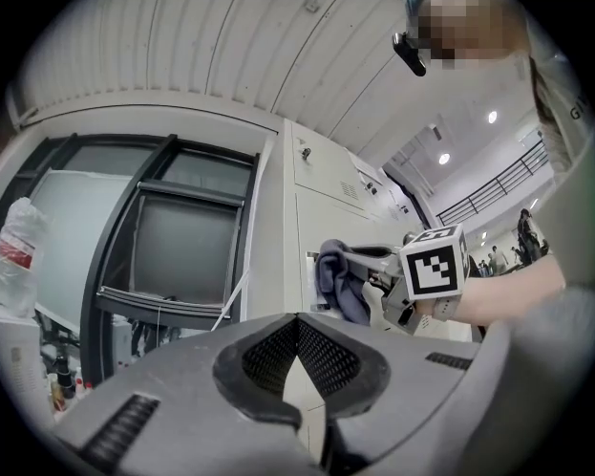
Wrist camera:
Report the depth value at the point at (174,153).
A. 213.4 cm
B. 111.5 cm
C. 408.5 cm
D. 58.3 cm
B. 111.5 cm
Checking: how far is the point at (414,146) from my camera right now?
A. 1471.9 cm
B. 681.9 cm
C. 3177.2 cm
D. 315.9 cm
D. 315.9 cm
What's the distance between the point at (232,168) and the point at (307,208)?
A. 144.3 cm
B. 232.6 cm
A. 144.3 cm
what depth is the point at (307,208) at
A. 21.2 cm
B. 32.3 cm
B. 32.3 cm
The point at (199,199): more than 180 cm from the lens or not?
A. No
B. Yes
A. No
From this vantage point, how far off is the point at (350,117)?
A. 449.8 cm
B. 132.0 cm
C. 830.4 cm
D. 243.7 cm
B. 132.0 cm
